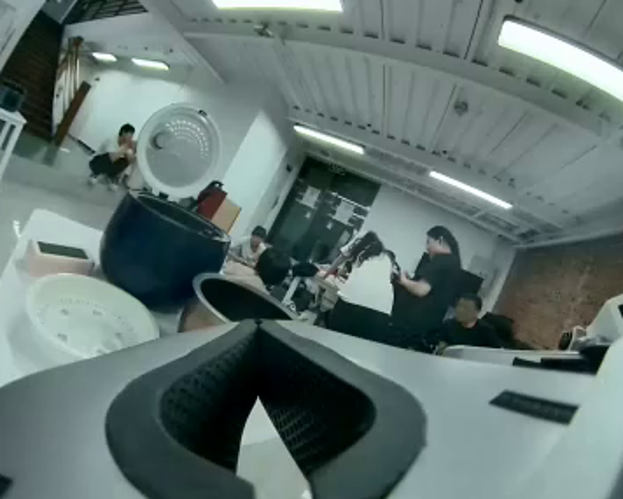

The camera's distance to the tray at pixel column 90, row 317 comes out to 0.36 metres.
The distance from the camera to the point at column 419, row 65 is 1.87 metres.
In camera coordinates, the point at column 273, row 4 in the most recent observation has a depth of 1.41 metres.
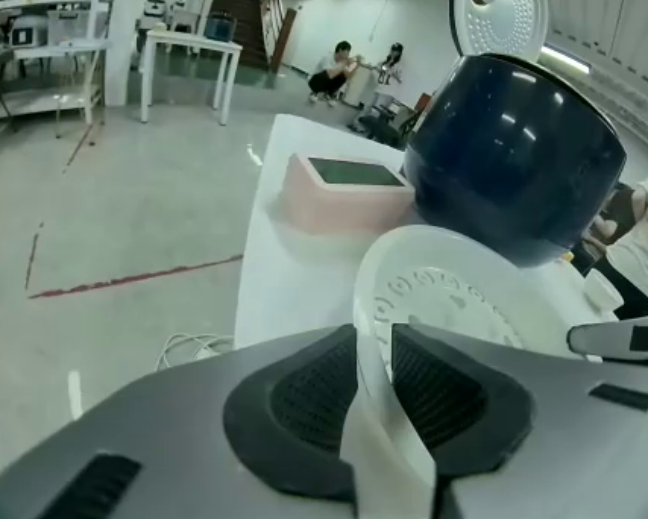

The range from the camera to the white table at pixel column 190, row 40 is 1.21 metres.
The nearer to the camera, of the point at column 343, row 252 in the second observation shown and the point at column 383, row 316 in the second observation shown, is the point at column 383, row 316 in the second observation shown.
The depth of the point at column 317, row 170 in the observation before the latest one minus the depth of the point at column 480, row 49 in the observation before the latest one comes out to 3.52 metres.
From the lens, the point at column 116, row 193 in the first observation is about 2.94 metres away.
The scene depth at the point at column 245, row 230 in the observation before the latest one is 4.70 metres.
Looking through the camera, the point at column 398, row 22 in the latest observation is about 2.30 metres away.
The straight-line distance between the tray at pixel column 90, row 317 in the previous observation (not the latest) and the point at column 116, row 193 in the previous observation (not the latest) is 3.54 metres.
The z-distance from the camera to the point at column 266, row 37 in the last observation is 3.22 metres.
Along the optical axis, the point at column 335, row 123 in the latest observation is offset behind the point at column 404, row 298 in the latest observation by 2.78 metres.
